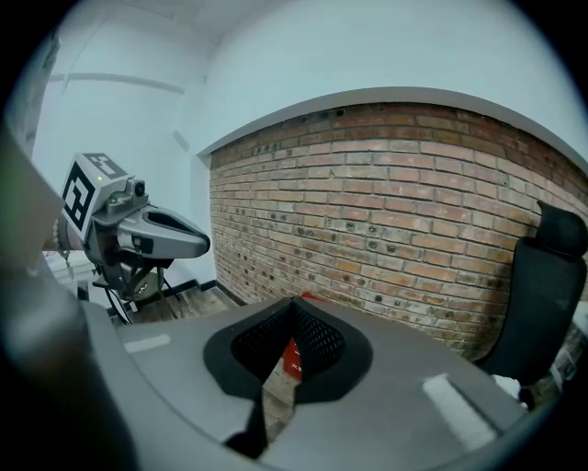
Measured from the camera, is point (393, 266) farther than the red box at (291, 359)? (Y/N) N
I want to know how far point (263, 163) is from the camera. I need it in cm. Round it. 80cm
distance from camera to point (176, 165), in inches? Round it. 39in
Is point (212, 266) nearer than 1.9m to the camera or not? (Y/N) Y
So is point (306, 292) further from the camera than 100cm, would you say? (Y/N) N
